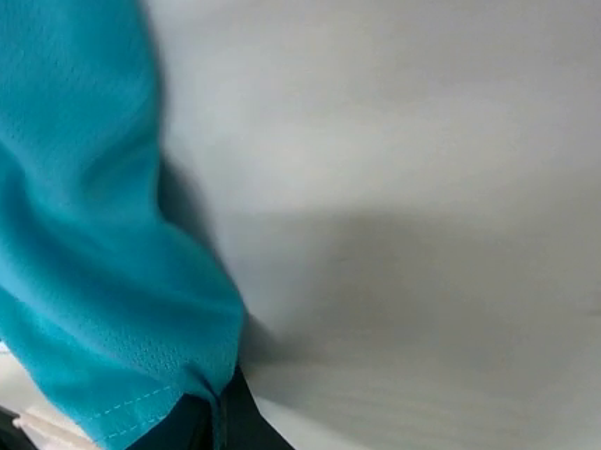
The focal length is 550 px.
[request] If you guide a person sharing the camera's view toward the cloth at pixel [28, 176] by clock directions, with 12 straight ahead, is it closer to 3 o'clock or 9 o'clock?
[reply] 9 o'clock
[request] Turn this picture through a half turn: is the cloth at pixel [28, 176] then on the right or left of it?
[reply] right
